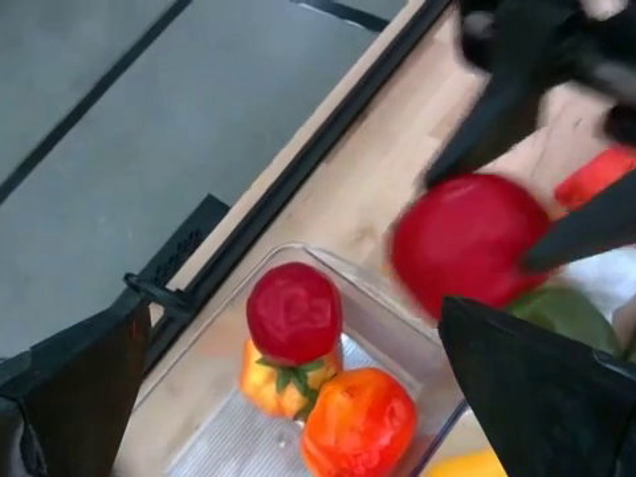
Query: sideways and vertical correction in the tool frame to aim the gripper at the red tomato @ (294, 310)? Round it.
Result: right 1 inch, then down 3 inches
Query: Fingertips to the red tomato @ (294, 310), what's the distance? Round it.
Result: approx. 7 inches
